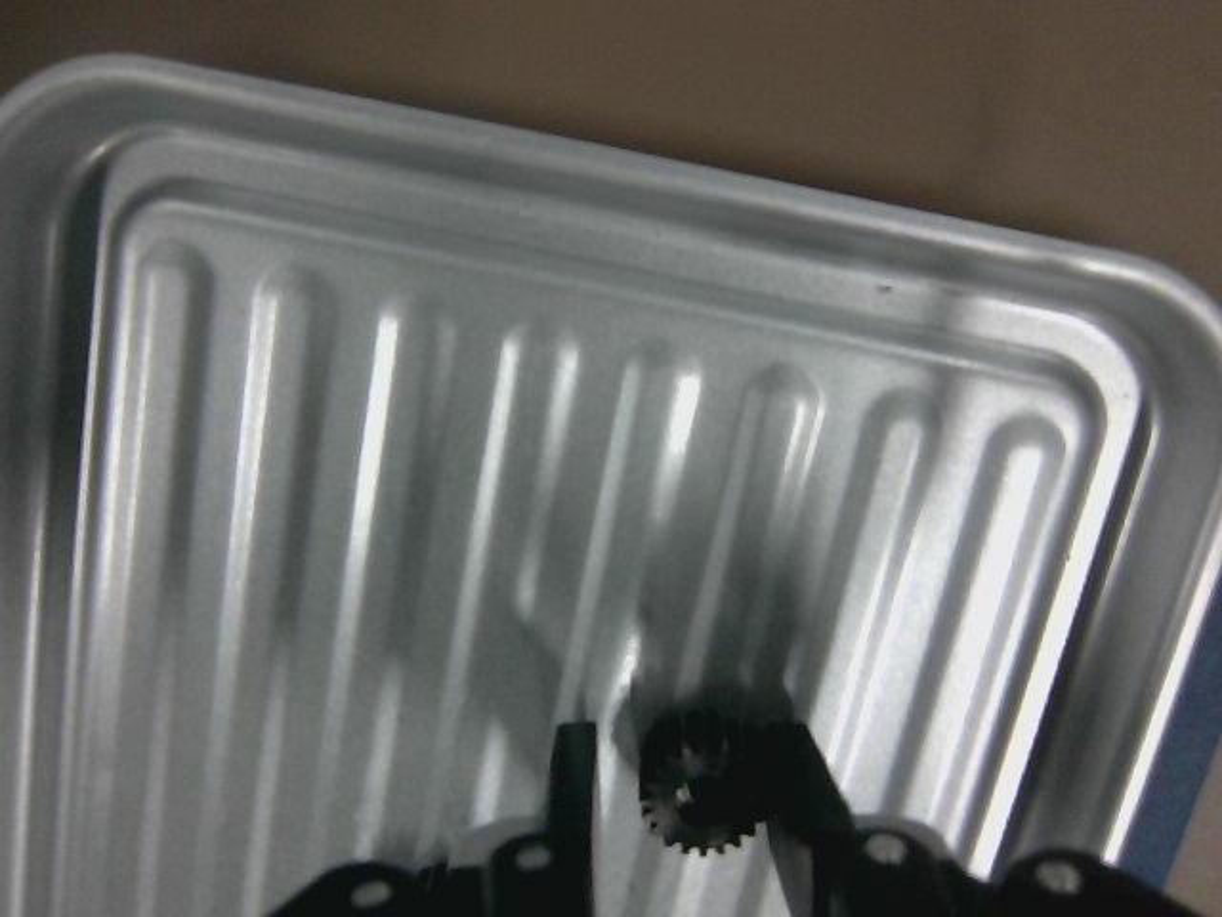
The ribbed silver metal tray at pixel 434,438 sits 15.0 centimetres from the camera.
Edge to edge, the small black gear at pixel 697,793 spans 1.8 centimetres.
